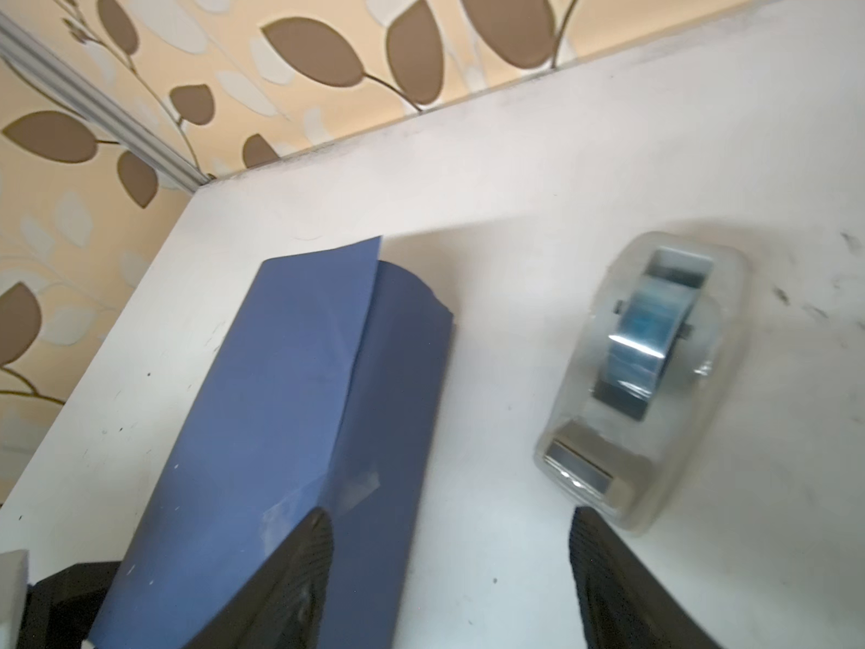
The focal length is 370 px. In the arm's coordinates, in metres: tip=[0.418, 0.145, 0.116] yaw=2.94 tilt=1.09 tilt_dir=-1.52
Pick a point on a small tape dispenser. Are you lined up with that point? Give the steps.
Small tape dispenser: at (658, 350)
Where the gripper would land if lowered straight down: (541, 545)
Error right in the picture ~ 0.064 m
Error up in the picture ~ 0.054 m
Picture right, in the arm's axes = (cos(yaw), sin(yaw)) = (cos(2.94), sin(2.94)) = (-0.980, 0.200)
Picture up, in the arm's axes = (-sin(yaw), cos(yaw)) = (-0.200, -0.980)
Move = error right * picture right + error up * picture up = 0.064 * (-0.980, 0.200) + 0.054 * (-0.200, -0.980) = (-0.074, -0.040) m
Goal = tip + move = (0.418, 0.145) + (-0.074, -0.040) = (0.344, 0.105) m
Length of the move = sqrt((-0.074)**2 + (-0.040)**2) = 0.084 m
Lined up (within 0.02 m)? 0.084 >= 0.02, so no
